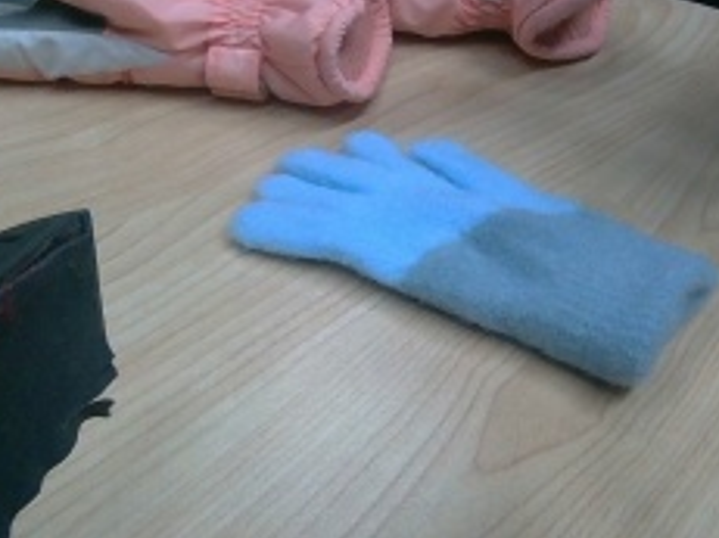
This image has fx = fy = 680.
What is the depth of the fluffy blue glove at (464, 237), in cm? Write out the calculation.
Physical size ~ 13.1 cm
Endpoints: (279, 168), (685, 319)
Apparent size = sqrt((685 - 279)**2 + (319 - 168)**2) = 433 px
Depth = focal length * physical size / apparent size = 680 * 13.1 / 433 = 20.6 cm
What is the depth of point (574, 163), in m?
0.254
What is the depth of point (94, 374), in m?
0.085
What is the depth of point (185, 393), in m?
0.159
